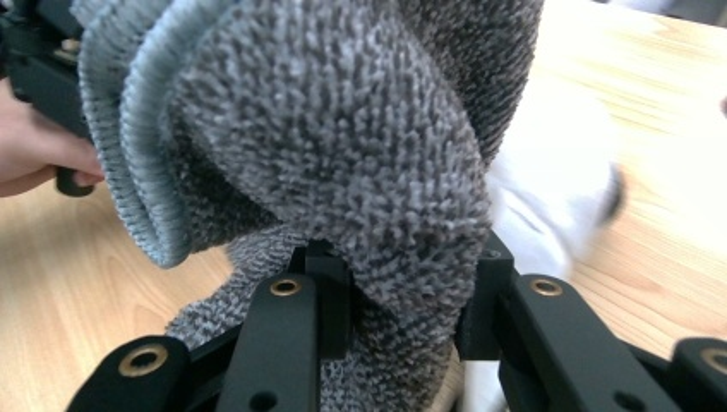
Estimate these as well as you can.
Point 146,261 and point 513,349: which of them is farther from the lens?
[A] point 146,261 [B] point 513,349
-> A
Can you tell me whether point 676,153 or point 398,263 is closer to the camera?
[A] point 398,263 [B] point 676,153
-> A
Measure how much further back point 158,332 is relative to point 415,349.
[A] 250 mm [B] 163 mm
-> B
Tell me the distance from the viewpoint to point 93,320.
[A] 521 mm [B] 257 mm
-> B
